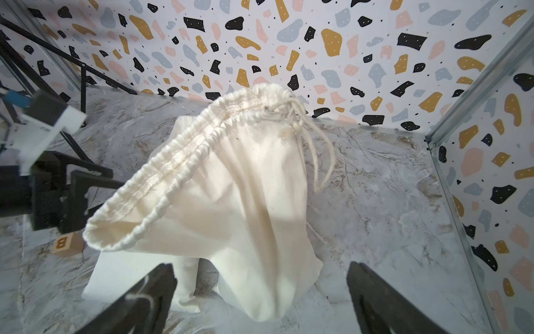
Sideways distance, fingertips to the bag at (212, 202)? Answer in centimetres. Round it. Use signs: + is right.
-4
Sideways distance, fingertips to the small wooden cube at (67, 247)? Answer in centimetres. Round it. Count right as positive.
-36
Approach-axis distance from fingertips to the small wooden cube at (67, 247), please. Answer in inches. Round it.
7
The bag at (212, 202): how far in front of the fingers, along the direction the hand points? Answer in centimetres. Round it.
5
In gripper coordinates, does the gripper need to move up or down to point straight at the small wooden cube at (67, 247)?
down
